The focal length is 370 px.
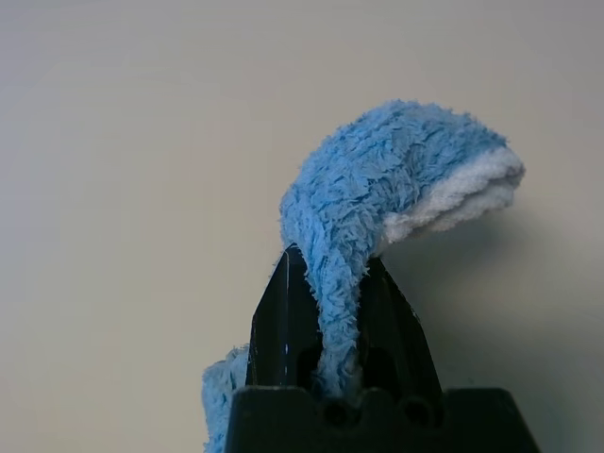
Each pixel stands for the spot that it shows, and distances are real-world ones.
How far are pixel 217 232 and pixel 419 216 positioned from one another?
0.173m

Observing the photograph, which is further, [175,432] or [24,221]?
[24,221]

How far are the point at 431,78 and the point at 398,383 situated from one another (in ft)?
0.866

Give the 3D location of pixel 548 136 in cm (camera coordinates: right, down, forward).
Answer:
(15.9, -5.7, 23.1)

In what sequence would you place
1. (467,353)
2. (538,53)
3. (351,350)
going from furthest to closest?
(538,53), (467,353), (351,350)

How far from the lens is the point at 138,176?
12.12 inches

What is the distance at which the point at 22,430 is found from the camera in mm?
221

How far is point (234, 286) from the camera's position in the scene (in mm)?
234

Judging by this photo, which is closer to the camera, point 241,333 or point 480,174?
point 480,174

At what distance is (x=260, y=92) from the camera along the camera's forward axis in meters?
0.321

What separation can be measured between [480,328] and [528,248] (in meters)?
0.053

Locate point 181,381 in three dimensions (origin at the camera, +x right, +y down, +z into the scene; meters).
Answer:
(-0.065, 0.089, 0.211)

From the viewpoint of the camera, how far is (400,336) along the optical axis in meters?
0.083

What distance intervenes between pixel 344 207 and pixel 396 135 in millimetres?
28

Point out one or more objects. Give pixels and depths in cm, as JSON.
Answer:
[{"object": "rag", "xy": [377, 198], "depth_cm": 10.3}]

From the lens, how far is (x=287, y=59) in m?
0.333

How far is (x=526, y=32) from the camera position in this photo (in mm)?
278

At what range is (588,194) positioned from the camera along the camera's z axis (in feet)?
0.682
